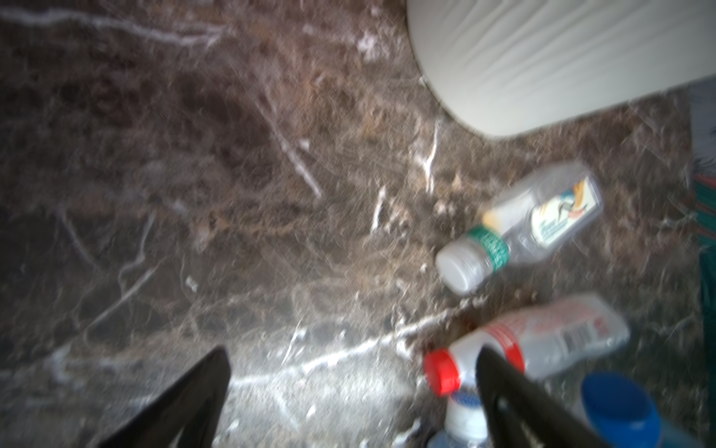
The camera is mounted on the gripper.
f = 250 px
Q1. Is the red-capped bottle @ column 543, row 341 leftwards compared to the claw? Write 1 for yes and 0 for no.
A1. 0

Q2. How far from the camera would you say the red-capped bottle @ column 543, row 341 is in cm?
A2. ~22.7cm

